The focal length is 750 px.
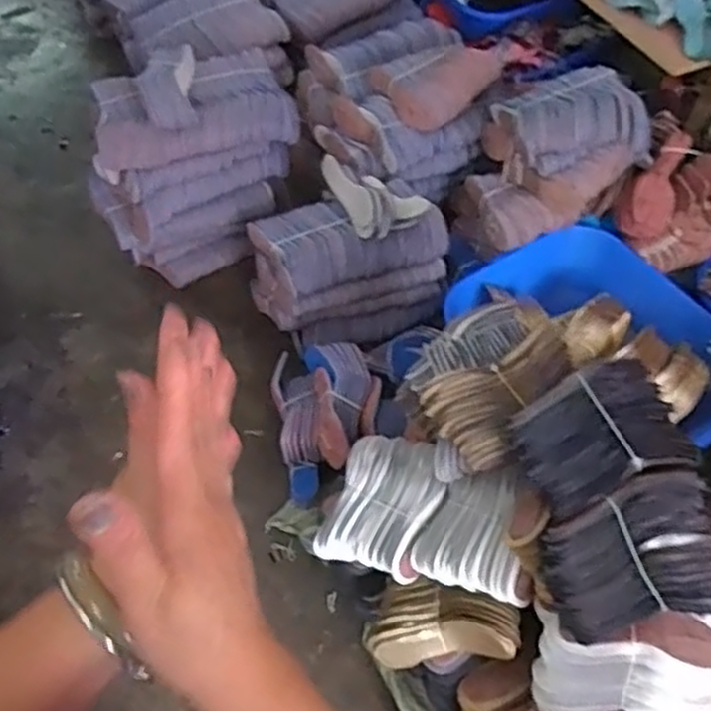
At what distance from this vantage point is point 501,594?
1.176 metres

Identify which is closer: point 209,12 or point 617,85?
point 617,85

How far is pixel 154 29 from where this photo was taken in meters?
2.129

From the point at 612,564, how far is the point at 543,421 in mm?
219

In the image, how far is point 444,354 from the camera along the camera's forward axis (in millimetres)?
1299

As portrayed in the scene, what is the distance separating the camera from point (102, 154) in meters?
1.611

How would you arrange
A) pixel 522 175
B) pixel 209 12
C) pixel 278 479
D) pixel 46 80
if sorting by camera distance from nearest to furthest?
pixel 278 479
pixel 522 175
pixel 209 12
pixel 46 80

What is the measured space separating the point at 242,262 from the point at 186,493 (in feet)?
5.603

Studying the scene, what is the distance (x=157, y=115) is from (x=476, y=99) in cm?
78.2

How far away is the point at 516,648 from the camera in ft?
3.823

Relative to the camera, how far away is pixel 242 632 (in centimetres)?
31.1

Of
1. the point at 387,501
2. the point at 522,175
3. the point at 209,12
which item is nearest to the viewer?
the point at 387,501

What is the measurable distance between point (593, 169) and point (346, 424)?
2.614ft

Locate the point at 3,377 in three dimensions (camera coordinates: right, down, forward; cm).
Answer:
(-83.1, 5.3, 172.3)

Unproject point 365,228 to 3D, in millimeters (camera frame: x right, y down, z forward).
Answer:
(19, -273, 1649)

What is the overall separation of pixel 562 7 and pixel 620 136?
105.0 centimetres

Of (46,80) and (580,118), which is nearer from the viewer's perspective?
(580,118)

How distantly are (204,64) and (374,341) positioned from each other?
740 millimetres

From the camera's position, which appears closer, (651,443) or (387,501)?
(651,443)

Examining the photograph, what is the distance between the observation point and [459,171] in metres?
1.979

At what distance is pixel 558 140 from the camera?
1.670 metres

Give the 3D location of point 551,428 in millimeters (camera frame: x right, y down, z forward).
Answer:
(283, 107, 1096)

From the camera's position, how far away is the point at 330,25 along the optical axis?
2.440m
